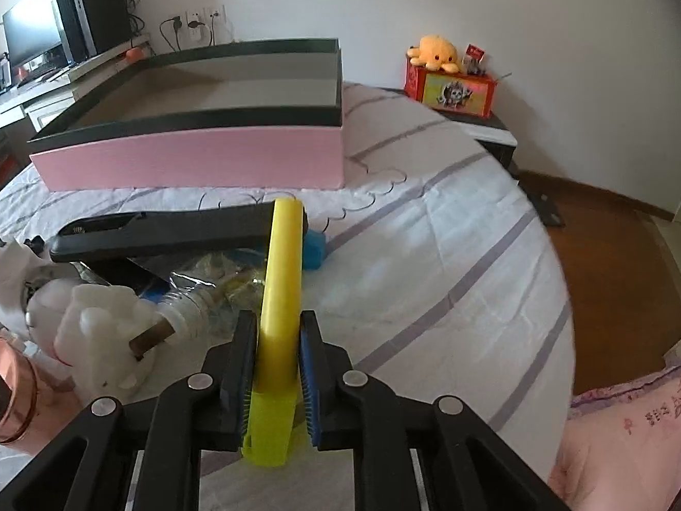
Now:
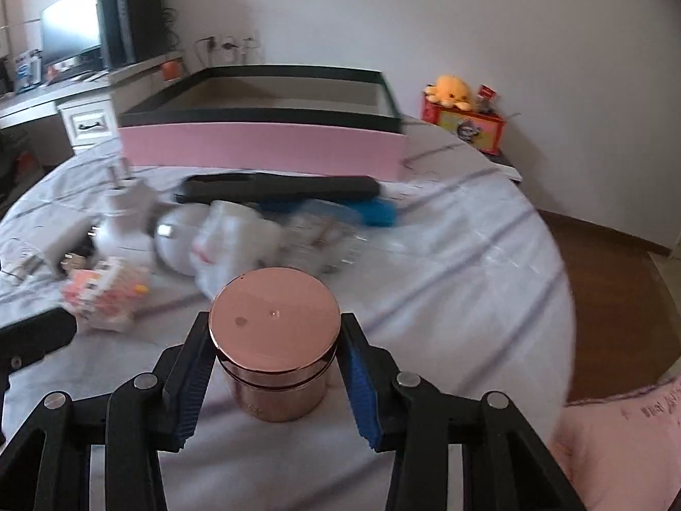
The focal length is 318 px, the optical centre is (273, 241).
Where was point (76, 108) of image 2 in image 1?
[41, 110]
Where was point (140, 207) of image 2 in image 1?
[14, 280]
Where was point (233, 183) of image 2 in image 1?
[113, 230]
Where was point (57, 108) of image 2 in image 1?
[25, 112]
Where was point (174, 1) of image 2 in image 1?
out of view
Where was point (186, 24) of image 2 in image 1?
[149, 7]
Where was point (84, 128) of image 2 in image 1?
hidden
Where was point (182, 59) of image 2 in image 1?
[148, 43]
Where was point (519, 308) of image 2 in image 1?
[493, 393]
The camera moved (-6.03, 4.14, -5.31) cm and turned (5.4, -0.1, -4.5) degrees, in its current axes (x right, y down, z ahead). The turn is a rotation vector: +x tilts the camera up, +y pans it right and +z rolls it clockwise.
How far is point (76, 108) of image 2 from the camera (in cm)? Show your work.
Match in image 1: (41, 110)
Lens distortion: too large to triangulate
Depth ≈ 94.7 cm
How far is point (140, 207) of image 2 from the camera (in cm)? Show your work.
Match in image 1: (14, 280)
Lens distortion: too large to triangulate
Depth ≈ 17.7 cm
